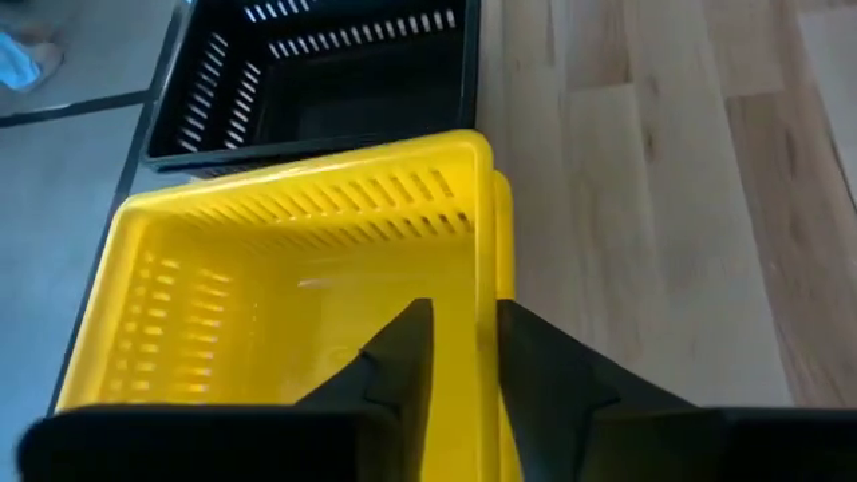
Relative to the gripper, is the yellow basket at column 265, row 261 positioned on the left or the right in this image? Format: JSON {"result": "left"}
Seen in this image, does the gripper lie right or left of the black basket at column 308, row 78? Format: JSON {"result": "right"}
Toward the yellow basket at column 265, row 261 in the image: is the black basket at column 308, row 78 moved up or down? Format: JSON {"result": "down"}
